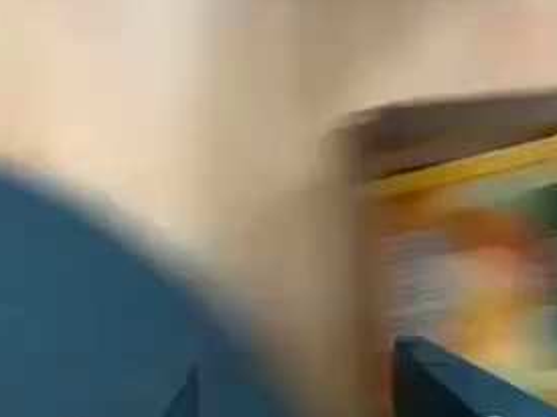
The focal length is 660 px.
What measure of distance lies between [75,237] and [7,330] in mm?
38

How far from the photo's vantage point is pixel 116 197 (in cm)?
22.2

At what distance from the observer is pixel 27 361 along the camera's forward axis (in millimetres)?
210

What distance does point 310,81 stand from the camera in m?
0.231

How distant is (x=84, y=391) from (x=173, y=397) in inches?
5.68

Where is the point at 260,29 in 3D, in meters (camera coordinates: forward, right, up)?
(0.234, -0.007, 0.061)

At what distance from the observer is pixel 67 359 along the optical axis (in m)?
0.210

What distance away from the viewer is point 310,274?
0.218m

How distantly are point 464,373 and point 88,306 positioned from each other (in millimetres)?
153

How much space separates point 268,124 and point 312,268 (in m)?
0.051

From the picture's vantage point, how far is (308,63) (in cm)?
23.2

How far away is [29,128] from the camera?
8.94 inches

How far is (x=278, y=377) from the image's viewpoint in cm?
21.1

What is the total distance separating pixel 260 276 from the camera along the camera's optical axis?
21.7cm

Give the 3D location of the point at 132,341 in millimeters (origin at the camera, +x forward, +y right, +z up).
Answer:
(212, -48, -43)

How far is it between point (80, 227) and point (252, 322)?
6.6 cm

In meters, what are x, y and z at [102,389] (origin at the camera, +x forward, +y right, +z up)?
(0.209, -0.057, -0.059)
